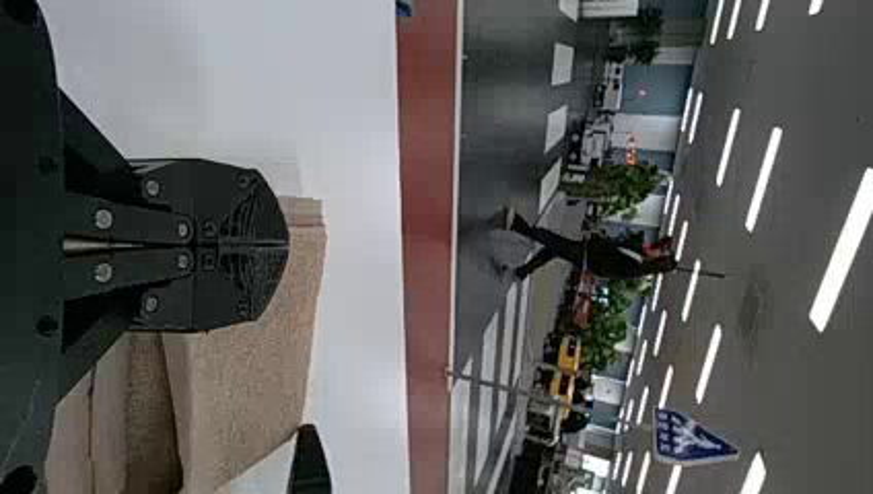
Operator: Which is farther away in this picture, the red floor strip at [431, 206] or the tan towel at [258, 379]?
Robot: The more distant is the red floor strip.
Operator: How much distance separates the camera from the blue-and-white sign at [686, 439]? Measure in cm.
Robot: 286.3 cm from the camera.
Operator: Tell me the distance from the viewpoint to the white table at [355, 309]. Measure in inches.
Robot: Its depth is about 18.7 in.
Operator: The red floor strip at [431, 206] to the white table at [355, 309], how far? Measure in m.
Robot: The distance is about 2.410 m.
